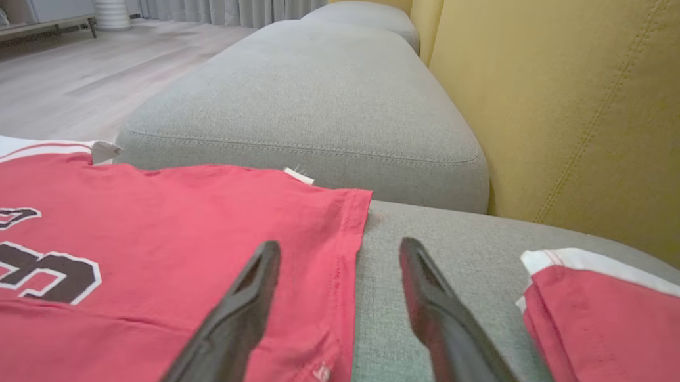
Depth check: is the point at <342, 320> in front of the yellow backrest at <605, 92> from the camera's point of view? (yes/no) Yes.
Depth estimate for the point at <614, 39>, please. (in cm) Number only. 31.7
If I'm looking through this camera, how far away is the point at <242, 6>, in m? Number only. 3.192
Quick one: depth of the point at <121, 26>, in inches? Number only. 107.1
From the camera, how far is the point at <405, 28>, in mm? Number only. 1516
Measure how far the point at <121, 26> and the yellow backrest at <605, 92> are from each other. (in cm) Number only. 339.5
